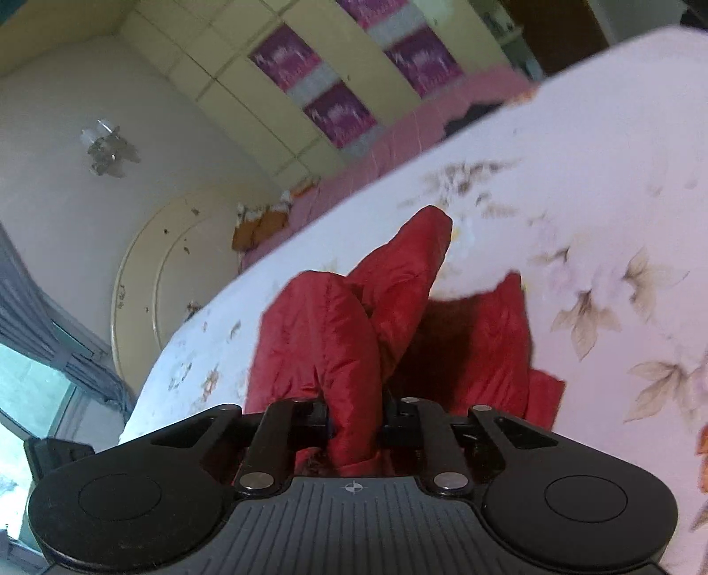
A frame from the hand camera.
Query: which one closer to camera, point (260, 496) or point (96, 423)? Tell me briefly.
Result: Between point (260, 496) and point (96, 423), the one that comes first in depth is point (260, 496).
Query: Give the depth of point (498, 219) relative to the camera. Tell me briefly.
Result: The distance from the camera to point (498, 219) is 13 inches.
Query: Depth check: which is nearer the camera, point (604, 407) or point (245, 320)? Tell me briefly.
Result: Between point (604, 407) and point (245, 320), the lens is nearest to point (604, 407).
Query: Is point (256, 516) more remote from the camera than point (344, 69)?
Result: no
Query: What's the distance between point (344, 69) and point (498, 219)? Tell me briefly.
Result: Going straight from point (344, 69) to point (498, 219) covers 88 inches.
